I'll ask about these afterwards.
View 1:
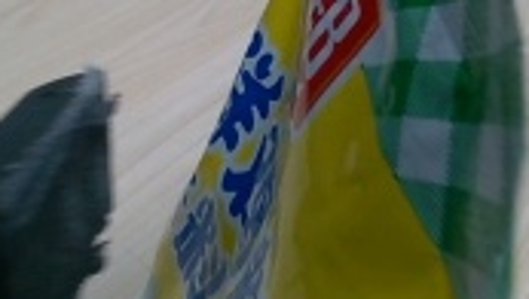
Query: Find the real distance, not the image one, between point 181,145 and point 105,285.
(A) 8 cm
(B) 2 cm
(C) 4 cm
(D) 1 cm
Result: A
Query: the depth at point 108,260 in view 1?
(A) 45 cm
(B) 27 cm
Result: B
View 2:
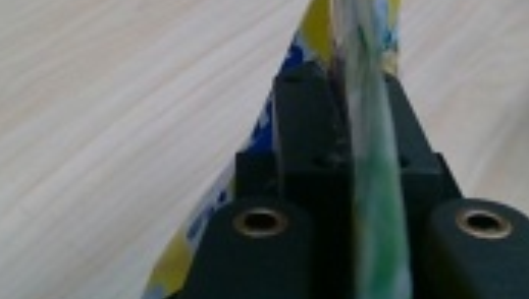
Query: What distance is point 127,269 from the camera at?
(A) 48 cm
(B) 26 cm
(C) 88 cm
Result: B
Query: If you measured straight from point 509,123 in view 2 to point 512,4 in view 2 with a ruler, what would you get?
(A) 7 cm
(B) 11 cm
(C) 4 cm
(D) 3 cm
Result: B
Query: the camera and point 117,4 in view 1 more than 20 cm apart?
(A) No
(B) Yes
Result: B
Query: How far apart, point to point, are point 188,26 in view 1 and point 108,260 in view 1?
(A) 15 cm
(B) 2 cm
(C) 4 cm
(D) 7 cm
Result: A
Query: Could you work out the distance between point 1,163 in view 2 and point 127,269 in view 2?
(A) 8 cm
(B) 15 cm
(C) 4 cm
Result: A
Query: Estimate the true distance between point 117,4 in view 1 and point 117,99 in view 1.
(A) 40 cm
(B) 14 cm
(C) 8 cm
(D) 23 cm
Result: C
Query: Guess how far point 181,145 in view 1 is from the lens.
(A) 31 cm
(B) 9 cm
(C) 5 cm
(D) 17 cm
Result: A
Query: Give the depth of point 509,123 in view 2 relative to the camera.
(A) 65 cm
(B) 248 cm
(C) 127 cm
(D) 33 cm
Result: D
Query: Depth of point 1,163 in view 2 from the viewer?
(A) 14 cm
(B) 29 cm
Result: B
